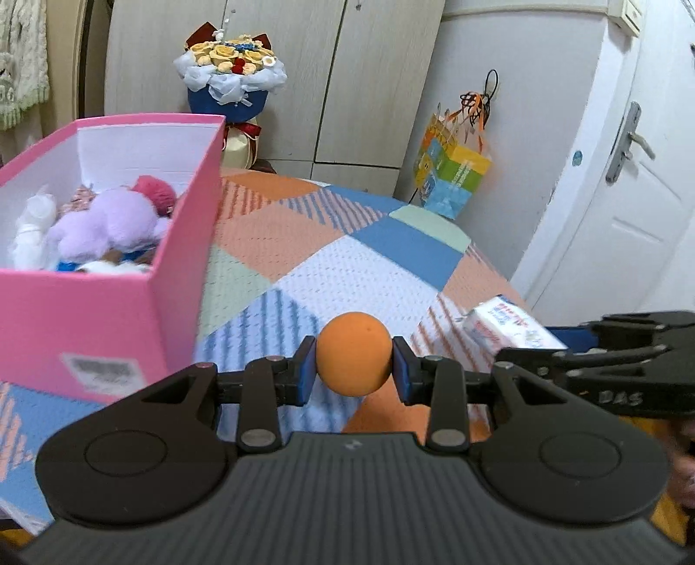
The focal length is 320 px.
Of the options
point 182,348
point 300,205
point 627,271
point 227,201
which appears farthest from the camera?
point 627,271

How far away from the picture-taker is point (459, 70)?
2.801ft

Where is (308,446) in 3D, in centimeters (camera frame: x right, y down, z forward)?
(-0.8, 3.5, 5.7)

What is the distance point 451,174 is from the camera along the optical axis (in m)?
0.742

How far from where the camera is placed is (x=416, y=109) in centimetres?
104.6

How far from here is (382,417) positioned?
20.1 centimetres

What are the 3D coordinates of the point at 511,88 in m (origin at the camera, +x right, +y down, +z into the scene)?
(0.408, -0.453, 0.656)

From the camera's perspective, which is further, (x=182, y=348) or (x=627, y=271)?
(x=627, y=271)

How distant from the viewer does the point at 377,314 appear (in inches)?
11.20

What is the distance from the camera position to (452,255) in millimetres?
412

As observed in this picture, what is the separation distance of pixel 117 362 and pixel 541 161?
0.770 meters

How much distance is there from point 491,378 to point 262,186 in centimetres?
44.1

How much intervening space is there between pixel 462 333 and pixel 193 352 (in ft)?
0.756

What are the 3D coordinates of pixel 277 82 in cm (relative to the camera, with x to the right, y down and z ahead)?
(-16.7, -42.5, 64.6)

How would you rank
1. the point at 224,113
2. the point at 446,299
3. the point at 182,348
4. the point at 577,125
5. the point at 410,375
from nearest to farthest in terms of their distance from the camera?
the point at 410,375
the point at 182,348
the point at 446,299
the point at 577,125
the point at 224,113

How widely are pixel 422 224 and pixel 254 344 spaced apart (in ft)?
1.087

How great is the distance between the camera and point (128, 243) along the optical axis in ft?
0.707

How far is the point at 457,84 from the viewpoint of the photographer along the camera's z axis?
86.9 cm

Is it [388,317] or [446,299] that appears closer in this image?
[388,317]

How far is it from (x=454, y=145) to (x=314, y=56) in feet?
1.667

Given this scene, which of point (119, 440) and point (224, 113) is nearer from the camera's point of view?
point (119, 440)

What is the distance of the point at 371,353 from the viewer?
0.136 meters

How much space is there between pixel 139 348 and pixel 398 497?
0.131m
